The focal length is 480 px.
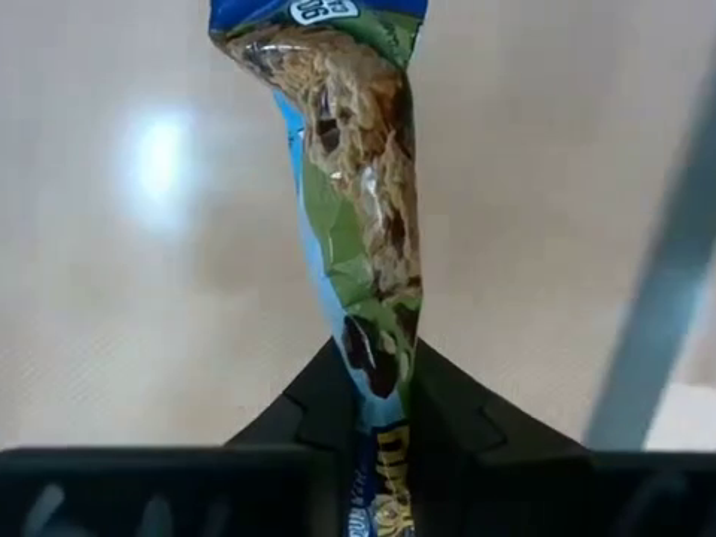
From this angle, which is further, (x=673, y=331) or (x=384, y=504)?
(x=673, y=331)

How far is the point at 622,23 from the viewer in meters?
0.153

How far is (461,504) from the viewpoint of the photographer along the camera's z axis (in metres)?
0.062

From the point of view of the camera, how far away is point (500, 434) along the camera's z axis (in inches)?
2.50

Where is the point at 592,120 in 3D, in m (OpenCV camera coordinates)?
(0.075, -0.048, 0.159)

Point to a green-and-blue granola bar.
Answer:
[357, 224]

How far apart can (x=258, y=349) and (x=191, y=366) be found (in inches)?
0.98

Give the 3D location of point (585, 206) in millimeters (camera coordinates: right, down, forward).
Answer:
(76, -21, 165)

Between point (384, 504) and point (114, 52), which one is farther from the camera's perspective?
point (114, 52)

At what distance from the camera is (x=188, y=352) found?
6.58 inches

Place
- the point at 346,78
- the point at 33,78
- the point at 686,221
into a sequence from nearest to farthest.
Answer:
1. the point at 346,78
2. the point at 33,78
3. the point at 686,221

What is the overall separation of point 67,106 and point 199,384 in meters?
0.101

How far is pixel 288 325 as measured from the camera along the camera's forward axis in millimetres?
167

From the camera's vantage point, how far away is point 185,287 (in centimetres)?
16.2

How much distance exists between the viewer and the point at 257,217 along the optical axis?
158mm

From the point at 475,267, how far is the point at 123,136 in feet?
0.404

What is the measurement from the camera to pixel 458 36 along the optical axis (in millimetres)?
150

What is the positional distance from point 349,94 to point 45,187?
0.417 ft
